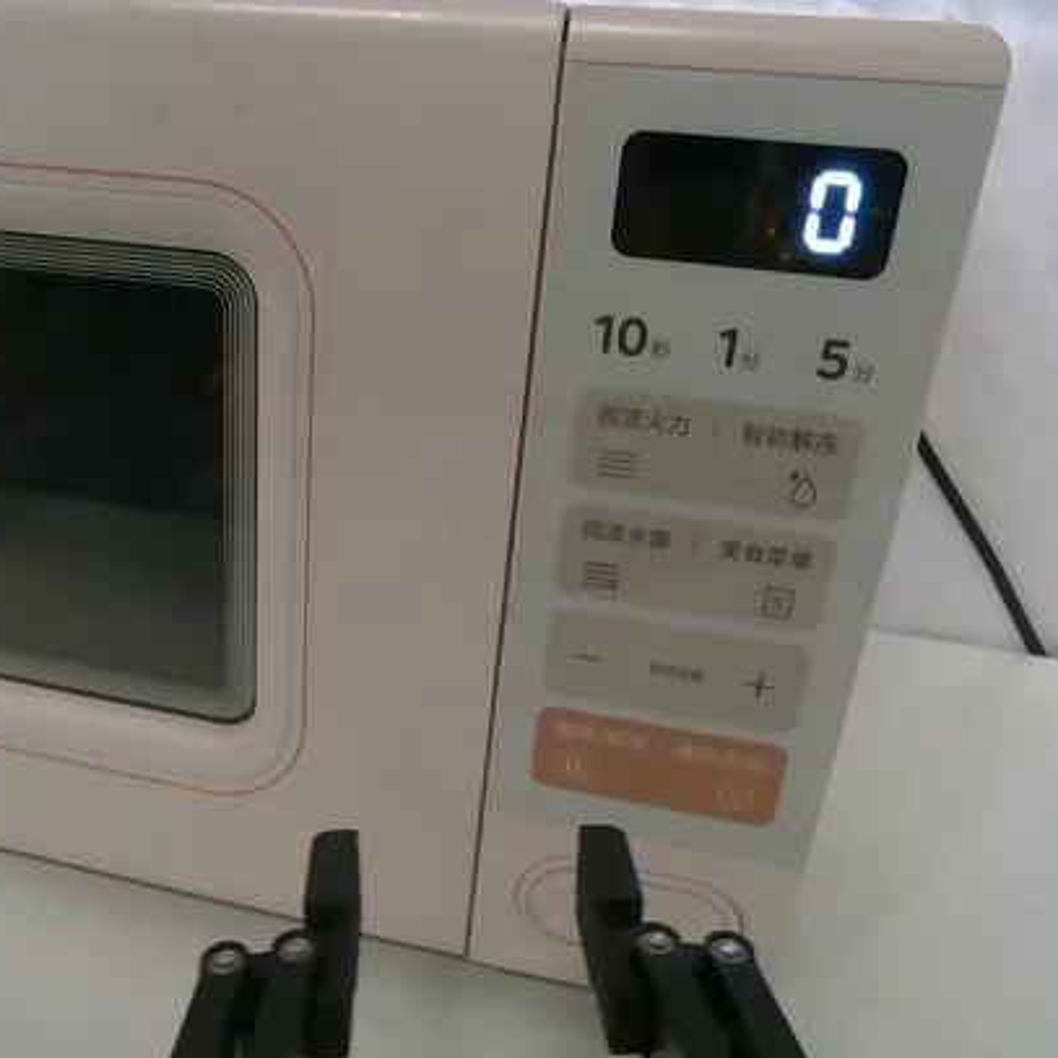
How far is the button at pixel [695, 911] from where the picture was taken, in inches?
10 in.

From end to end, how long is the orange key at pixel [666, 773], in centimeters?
6 cm.

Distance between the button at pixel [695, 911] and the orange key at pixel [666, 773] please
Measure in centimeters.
4 cm.

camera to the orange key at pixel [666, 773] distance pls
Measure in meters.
0.24 m.

